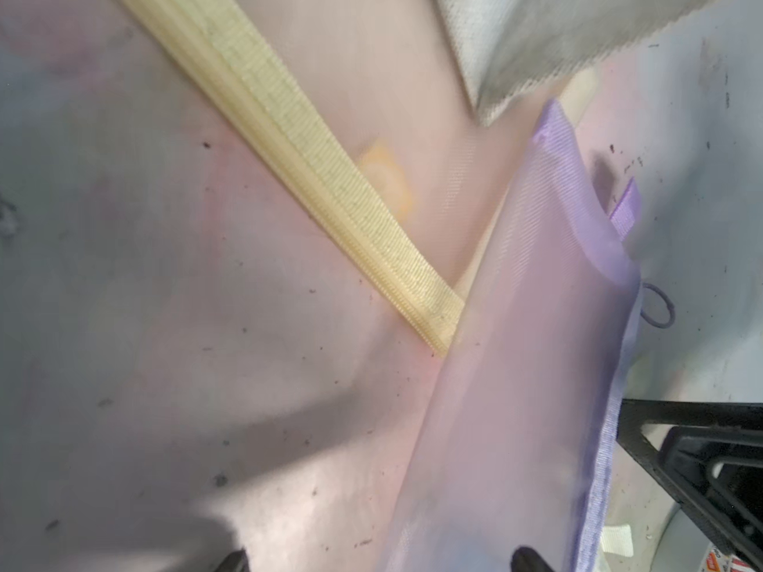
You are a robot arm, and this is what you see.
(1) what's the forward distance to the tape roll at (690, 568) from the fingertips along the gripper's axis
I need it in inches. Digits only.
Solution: 4.2
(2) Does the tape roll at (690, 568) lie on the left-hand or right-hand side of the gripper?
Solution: right
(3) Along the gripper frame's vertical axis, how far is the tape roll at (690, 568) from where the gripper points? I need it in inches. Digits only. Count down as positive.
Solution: 6.4
